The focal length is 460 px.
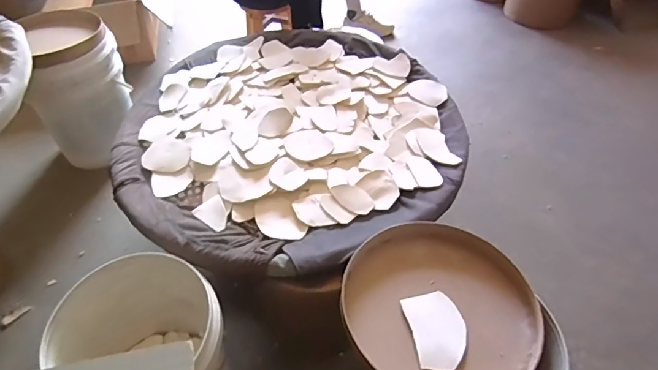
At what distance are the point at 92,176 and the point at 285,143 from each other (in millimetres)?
773

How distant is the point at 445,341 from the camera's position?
2.449ft

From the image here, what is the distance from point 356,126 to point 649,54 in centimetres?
112.3

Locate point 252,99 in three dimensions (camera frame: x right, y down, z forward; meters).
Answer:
(-0.200, -0.223, 1.172)

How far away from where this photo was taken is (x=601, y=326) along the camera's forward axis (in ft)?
3.48

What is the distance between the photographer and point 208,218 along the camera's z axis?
936 millimetres

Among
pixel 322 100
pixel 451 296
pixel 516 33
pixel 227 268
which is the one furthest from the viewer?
pixel 516 33

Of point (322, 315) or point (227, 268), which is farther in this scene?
point (322, 315)

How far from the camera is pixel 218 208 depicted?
3.112ft

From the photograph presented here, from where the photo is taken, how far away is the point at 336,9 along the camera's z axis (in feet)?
6.00

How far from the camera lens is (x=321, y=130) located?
3.525 feet

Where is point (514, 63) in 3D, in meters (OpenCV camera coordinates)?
(0.656, -0.437, 1.674)

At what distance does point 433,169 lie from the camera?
1.00 metres

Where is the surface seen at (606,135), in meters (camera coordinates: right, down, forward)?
(0.842, -0.157, 1.478)

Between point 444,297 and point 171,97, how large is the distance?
0.84 meters

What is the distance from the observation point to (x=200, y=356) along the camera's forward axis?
76.8cm

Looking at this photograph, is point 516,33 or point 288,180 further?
point 516,33

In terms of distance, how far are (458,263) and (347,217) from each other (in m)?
0.23

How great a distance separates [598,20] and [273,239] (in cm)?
153.3

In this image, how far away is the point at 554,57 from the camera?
5.550 feet

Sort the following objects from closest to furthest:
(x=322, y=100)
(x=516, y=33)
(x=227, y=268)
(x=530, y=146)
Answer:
(x=227, y=268) → (x=322, y=100) → (x=530, y=146) → (x=516, y=33)

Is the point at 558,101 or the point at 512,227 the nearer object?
the point at 512,227

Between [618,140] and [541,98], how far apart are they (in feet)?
0.84
